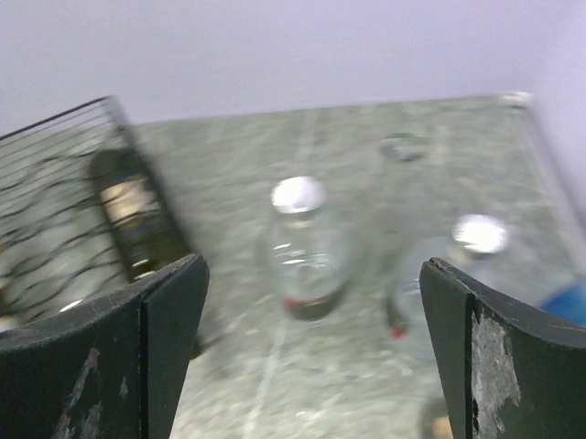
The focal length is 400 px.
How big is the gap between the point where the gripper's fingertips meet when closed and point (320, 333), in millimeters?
355

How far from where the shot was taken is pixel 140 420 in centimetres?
10.2

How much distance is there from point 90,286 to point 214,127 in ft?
0.975

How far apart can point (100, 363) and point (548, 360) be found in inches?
3.33

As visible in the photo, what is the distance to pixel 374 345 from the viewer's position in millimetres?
470

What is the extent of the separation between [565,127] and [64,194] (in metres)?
0.760

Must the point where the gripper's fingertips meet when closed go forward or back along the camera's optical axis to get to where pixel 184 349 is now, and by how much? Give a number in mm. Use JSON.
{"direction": "back", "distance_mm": 18}

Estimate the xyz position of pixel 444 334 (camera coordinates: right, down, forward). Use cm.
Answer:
(4.5, 3.4, 11.5)

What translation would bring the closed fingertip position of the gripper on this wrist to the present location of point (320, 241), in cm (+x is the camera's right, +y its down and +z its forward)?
(1.7, 0.2, 20.8)

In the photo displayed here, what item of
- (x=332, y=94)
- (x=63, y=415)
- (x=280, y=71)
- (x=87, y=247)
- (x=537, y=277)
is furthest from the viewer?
(x=332, y=94)

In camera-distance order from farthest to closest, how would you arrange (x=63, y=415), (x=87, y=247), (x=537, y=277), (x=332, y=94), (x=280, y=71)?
1. (x=332, y=94)
2. (x=280, y=71)
3. (x=87, y=247)
4. (x=537, y=277)
5. (x=63, y=415)

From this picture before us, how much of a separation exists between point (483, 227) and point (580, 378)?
0.819 ft

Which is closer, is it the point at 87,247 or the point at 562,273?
the point at 562,273

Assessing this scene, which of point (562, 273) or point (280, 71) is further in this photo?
point (280, 71)

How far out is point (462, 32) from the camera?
1.821ft

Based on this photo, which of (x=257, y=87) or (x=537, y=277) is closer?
(x=537, y=277)

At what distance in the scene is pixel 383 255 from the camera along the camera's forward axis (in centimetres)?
52.6

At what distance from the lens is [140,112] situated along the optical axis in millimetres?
656

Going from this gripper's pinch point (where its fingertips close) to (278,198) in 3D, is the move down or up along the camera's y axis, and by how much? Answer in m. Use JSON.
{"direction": "up", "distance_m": 0.034}

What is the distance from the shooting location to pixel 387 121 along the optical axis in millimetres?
641

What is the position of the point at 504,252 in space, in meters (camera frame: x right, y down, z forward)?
(0.287, 0.045, 0.515)

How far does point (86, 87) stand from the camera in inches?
23.93

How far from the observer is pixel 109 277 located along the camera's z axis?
53.6 cm

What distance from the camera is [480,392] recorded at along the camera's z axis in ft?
0.287

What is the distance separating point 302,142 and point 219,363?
1.131ft

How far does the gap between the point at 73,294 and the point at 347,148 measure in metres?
0.428

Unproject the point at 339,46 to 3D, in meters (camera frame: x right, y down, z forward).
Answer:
(0.068, -0.251, 0.568)
